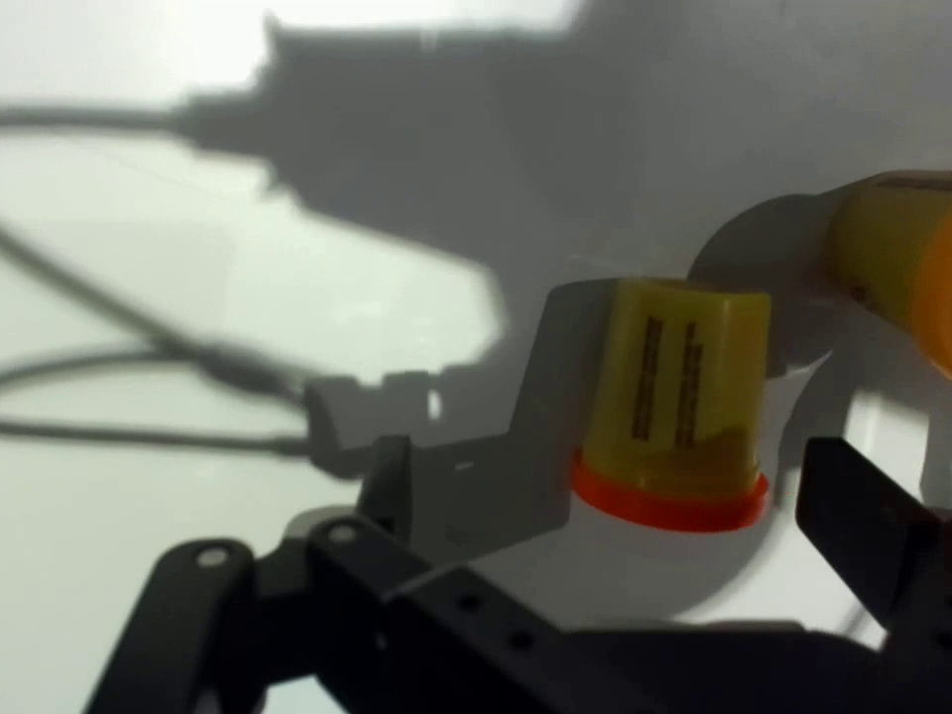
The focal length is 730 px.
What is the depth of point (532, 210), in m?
0.193
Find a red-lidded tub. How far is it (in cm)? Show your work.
Pixel: (675, 386)
Edge pixels: (662, 527), (699, 286)
Span in the image = sqrt((699 - 662)^2 + (527 - 286)^2) = 244 px
Real span ≈ 5.8 cm
Distance from the camera = focal length * real span / span in the image = 730 * 5.8 / 244 = 17.4 cm
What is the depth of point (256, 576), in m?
0.109
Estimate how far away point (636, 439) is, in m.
0.175
